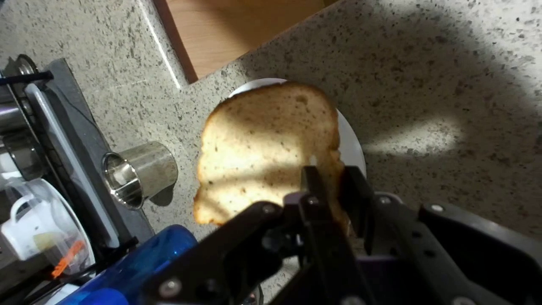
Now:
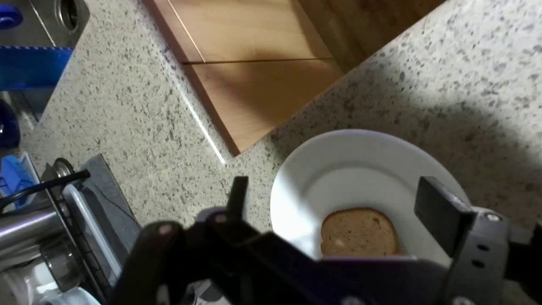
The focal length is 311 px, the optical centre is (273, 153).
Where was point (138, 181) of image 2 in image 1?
[100, 91]
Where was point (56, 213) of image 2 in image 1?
[19, 109]
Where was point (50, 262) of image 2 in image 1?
[13, 153]
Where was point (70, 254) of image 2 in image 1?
[33, 149]
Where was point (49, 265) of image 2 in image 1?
[12, 155]
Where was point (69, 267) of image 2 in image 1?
[32, 160]
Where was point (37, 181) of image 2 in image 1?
[0, 74]
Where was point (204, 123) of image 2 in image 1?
[163, 47]
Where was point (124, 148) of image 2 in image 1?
[86, 57]
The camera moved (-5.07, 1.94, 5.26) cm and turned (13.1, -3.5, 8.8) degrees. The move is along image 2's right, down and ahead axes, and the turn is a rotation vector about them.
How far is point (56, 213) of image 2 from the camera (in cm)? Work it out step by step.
In image 1: (19, 109)
Lens distortion: small
Corrected for the turn = (19, 109) rotated by (-13.1, 3.5, -8.8) degrees = (49, 217)
Disparity in x = 49 - 56 = -7 px, too small to triangulate
Estimated depth ≈ 57.6 cm
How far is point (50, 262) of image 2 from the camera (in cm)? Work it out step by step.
In image 1: (13, 153)
Lens distortion: small
Corrected for the turn = (13, 153) rotated by (-13.1, 3.5, -8.8) degrees = (43, 262)
Disparity in x = 43 - 50 = -7 px, too small to triangulate
Estimated depth ≈ 54.8 cm
